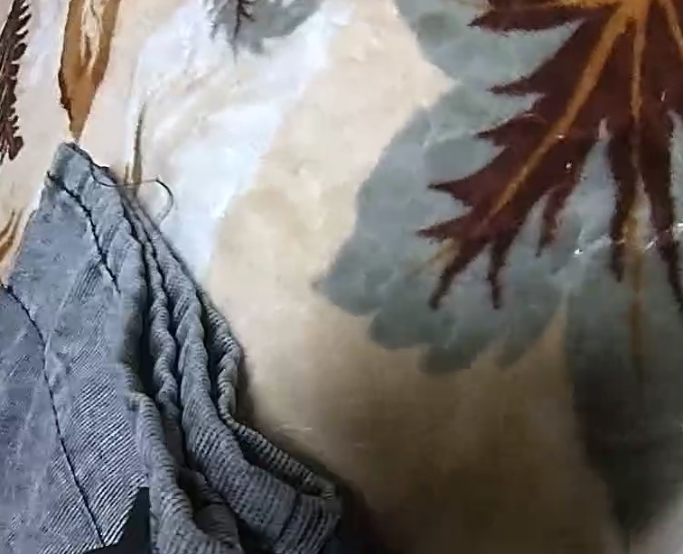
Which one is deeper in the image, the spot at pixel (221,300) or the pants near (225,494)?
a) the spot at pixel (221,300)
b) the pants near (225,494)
a

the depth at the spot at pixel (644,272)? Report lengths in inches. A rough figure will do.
4 inches

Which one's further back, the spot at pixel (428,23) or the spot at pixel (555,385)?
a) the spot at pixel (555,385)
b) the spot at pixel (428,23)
b

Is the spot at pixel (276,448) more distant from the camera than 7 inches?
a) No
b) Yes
a

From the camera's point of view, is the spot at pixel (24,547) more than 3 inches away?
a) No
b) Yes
b

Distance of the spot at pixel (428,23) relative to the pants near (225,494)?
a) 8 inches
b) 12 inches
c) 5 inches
c

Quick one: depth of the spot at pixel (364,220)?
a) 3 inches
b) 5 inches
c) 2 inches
b

